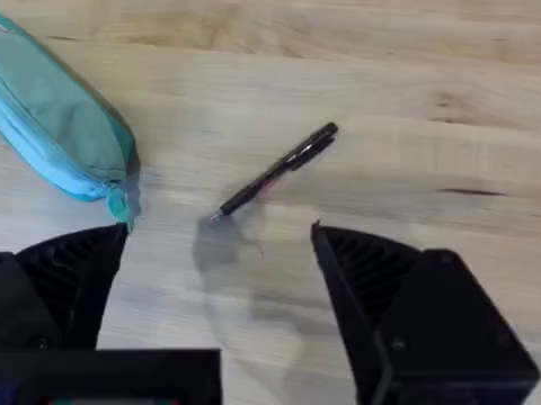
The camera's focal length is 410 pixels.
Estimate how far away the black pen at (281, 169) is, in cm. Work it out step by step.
Real size: about 13.6 cm
Endpoints: (217, 220), (336, 127)
Size in the image = sqrt((336 - 217)^2 + (220 - 127)^2) = 151 px
Depth = focal length * real size / size in the image = 410 * 13.6 / 151 = 36.9 cm
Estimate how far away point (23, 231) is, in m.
0.41
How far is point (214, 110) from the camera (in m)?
0.39
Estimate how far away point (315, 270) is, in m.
0.37
